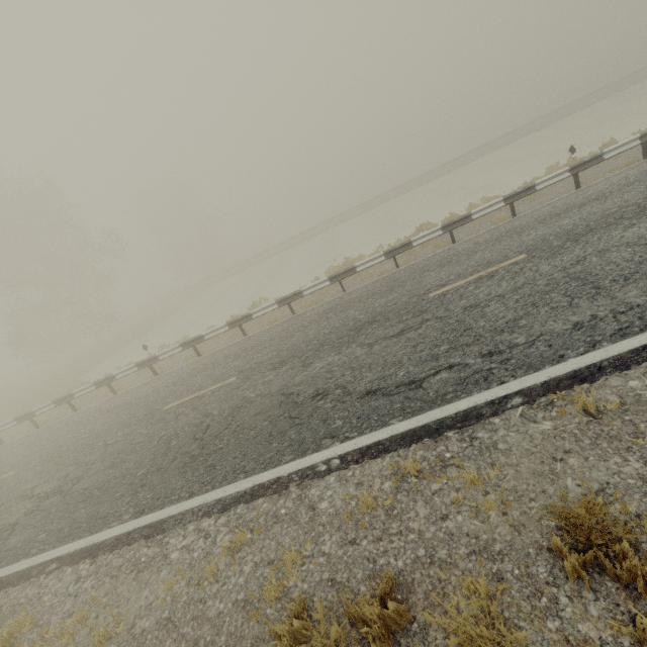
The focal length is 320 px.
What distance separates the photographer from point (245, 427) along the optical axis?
6047 millimetres

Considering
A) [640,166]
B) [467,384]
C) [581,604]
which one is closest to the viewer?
[581,604]

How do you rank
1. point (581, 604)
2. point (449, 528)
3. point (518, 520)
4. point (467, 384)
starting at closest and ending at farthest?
point (581, 604) → point (518, 520) → point (449, 528) → point (467, 384)

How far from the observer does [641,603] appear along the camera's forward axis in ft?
7.20

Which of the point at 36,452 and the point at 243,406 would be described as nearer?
the point at 243,406

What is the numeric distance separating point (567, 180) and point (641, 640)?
46.8 ft

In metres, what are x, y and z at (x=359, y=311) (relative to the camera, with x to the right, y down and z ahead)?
(0.96, -0.31, 8.62)

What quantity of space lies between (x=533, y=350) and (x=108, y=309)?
1325 inches

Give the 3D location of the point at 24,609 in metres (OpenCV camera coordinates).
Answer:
(-4.30, 4.11, 4.65)

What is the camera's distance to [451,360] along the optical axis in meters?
5.11

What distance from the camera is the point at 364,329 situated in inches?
294

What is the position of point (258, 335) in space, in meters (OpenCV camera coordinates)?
(-2.25, 0.40, 11.18)

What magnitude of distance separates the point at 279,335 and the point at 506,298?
246 inches

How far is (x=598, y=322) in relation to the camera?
4.44 meters

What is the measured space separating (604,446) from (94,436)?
1112cm

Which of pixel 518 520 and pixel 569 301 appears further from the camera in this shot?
pixel 569 301

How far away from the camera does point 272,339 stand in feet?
32.5

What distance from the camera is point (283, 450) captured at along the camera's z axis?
5.02m

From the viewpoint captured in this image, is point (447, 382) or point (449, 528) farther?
point (447, 382)

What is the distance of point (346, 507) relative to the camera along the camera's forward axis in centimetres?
385

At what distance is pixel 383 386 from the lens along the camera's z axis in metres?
5.28
